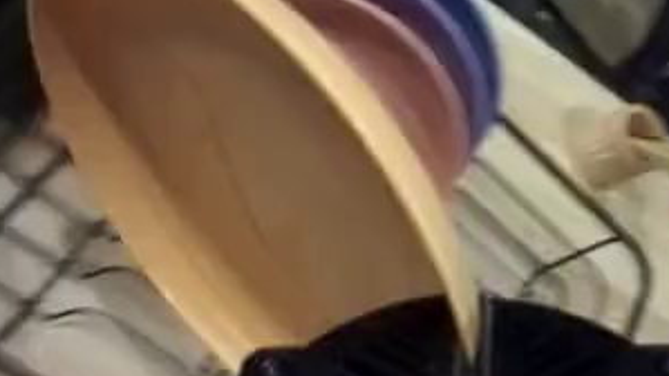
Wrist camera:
Query: how much behind the spot at pixel (336, 193) is the spot at pixel (137, 271)
a) 5.5 inches b) 10.7 inches c) 20.7 inches
Result: b
Query: what depth is the spot at pixel (412, 126) at
a) 7.5 inches b) 11.8 inches c) 18.7 inches d) 29.5 inches
Result: c
Query: Tell me how far it is between the spot at pixel (336, 193) and the spot at pixel (412, 126).
a) 7.1 inches b) 10.0 inches c) 14.0 inches
Result: b
Query: Could you estimate how far the spot at pixel (287, 209) is from the camera?
a) 35.4 inches b) 68.2 inches c) 18.4 inches d) 9.5 inches
Result: d
Query: Does the spot at pixel (363, 186) fall at a range of less than 20 inches from the camera?
a) No b) Yes
Result: b
